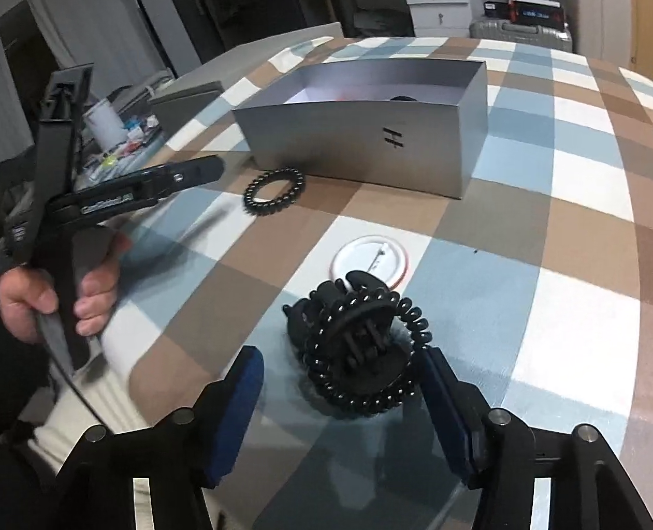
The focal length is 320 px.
I'm trying to figure out if the spot at (283,22) or the spot at (541,92) is closer to the camera. Which?
the spot at (541,92)

I'm trying to figure out if the spot at (177,231) or the spot at (575,61) is closer to the camera. Which?
the spot at (177,231)

I'm trying to figure out if the spot at (368,349) or the spot at (201,444) is closer to the camera. Which?
the spot at (201,444)

Tell me the distance between the spot at (201,444) and the spot at (283,22).
about 2.312 m

How far into the scene is the spot at (286,31), counting from the camera?
about 1.721 m

Measure the spot at (368,349) to the spot at (286,31), straight line.
about 2.286 m

